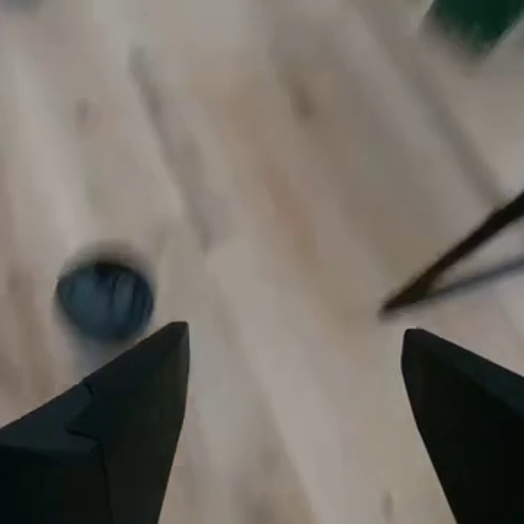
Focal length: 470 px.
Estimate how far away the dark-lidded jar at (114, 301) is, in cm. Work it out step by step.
Real size ≈ 4.2 cm
Opposite edges: (57, 301), (153, 301)
Apparent size = 153 - 57 = 96 px
Depth = focal length * real size / apparent size = 470 * 4.2 / 96 = 20.6 cm
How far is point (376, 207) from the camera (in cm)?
39.8
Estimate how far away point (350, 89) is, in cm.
45.0
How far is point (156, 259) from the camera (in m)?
0.338
